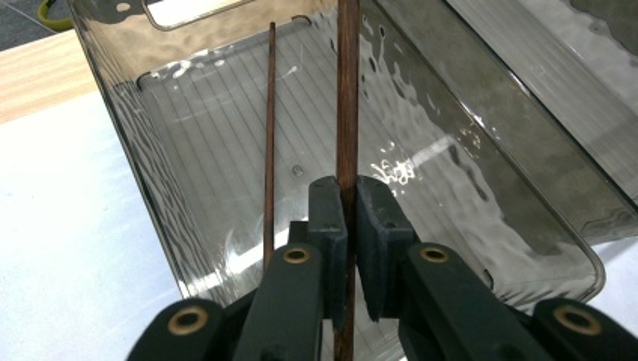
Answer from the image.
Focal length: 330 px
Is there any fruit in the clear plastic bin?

No, there isn't any fruit in the bin.

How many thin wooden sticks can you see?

Two sticks

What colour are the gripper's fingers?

The gripper's fingers are black.

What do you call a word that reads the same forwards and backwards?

A palindrome

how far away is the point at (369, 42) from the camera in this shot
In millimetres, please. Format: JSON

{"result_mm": 207}

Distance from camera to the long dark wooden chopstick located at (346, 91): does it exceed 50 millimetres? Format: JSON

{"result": true}

